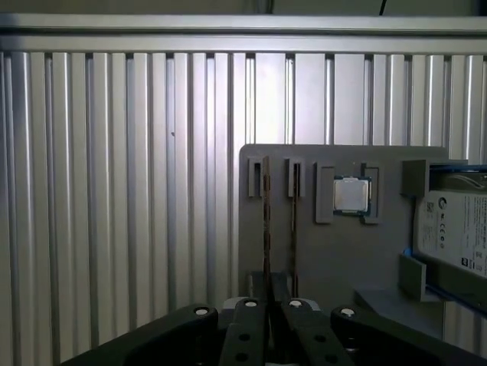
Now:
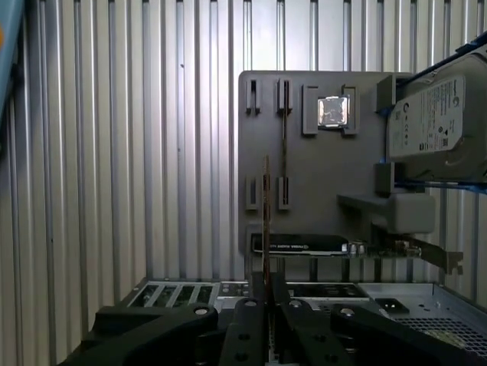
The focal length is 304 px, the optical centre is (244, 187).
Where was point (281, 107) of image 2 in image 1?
[290, 195]
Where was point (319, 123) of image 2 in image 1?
[335, 207]
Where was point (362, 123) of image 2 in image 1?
[385, 209]
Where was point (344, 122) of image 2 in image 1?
[364, 209]
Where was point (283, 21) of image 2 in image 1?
[294, 82]
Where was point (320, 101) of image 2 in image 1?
[336, 182]
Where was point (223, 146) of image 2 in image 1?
[221, 231]
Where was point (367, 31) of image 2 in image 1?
[394, 95]
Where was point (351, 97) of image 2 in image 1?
[374, 179]
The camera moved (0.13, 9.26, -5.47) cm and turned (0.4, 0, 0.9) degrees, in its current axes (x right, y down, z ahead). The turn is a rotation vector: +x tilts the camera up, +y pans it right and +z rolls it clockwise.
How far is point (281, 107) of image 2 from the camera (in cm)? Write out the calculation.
In image 1: (290, 195)
Lens distortion: small
Without the rotation = (290, 195) rotated by (-0.4, 0, -0.9) degrees = (290, 196)
Parallax in y = 196 - 107 = 89 px
Pixels from centre = 196 - 187 = 9 px
Depth = (focal length · move down - pixels from centre · move ahead) / parallax = (304 · 9.26 - 9 · (-5.47)) / 89 = (2815.04 - (-49.23)) / 89 = 2864.27 / 89 = 32.2 cm
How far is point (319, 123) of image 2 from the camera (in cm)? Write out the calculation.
In image 1: (335, 207)
Lens distortion: small
Without the rotation = (335, 207) rotated by (-0.4, 0, -0.9) degrees = (335, 208)
Parallax in y = 208 - 123 = 85 px
Pixels from centre = 208 - 187 = 21 px
Depth = (focal length · move down - pixels from centre · move ahead) / parallax = (304 · 9.26 - 21 · (-5.47)) / 85 = (2815.04 - (-114.87)) / 85 = 2929.91 / 85 = 34.5 cm
